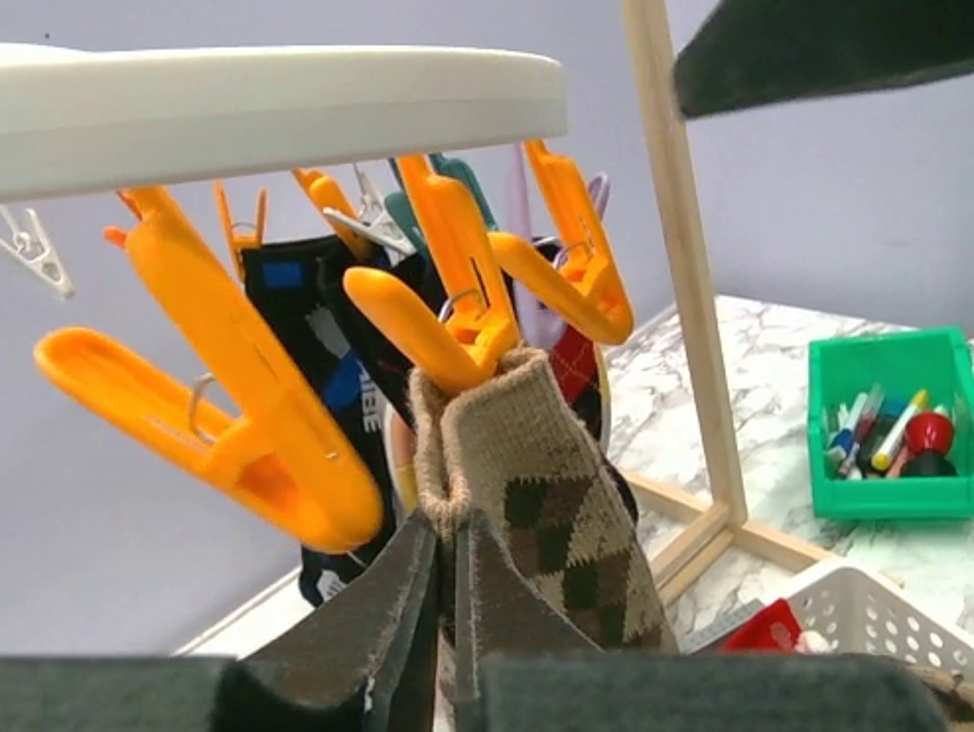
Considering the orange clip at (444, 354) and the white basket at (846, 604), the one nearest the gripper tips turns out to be the orange clip.
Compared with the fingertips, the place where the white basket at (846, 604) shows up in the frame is lower.
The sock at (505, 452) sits 15.9 cm from the camera.
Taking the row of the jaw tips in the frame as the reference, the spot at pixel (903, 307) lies above it.
